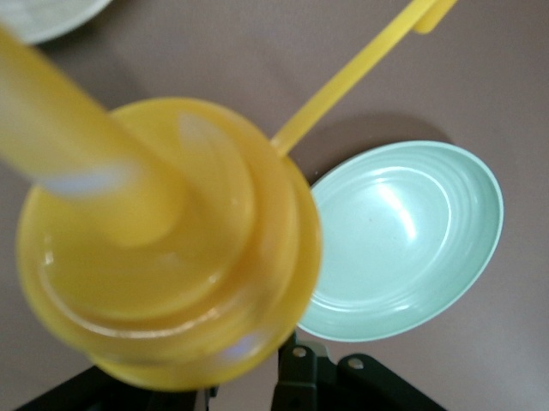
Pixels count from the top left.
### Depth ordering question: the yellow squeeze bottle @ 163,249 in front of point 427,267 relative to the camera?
yes

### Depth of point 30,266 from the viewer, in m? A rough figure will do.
0.06 metres

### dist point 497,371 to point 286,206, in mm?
533 millimetres

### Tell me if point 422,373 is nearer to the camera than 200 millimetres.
no

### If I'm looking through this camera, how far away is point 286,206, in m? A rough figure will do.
0.07 metres

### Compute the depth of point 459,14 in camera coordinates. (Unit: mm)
216 millimetres

